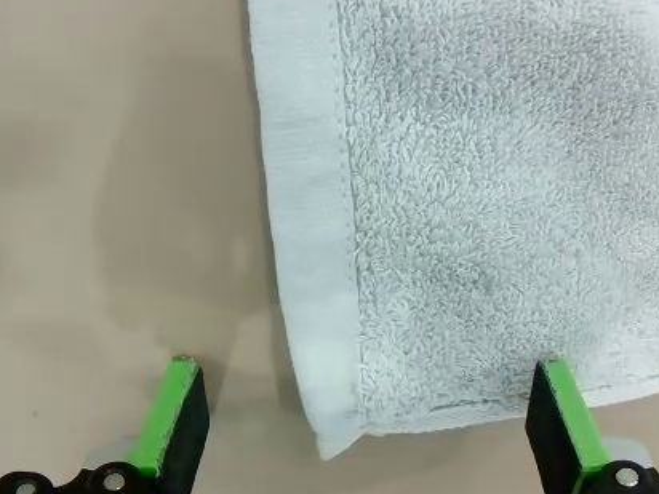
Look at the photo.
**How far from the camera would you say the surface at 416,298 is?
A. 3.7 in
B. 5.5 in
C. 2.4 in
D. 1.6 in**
B

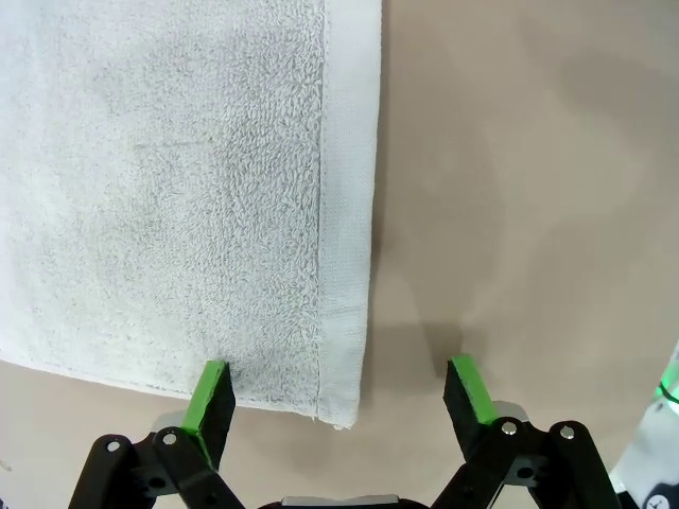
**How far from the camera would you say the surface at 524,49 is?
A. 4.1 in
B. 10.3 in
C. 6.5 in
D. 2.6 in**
A

